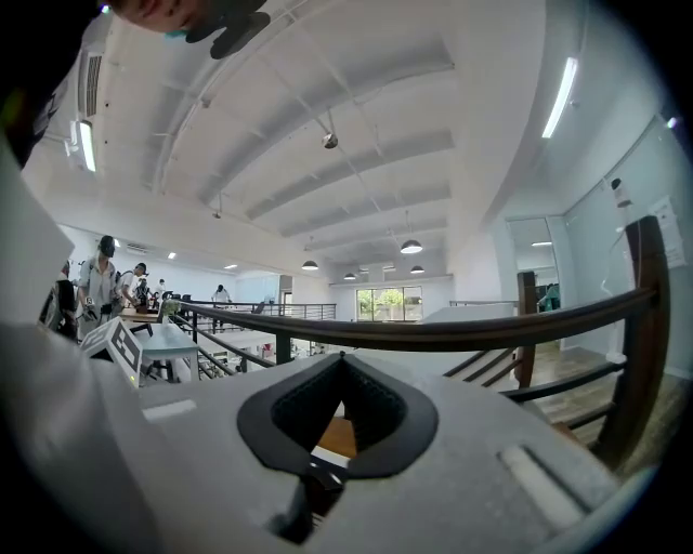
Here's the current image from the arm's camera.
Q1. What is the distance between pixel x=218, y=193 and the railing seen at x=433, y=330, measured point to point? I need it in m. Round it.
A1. 4.5

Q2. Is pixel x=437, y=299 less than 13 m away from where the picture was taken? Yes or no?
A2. Yes.

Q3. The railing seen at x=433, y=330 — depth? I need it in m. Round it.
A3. 0.4

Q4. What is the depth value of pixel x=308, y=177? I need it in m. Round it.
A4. 3.4

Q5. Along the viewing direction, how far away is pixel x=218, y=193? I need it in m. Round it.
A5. 3.0

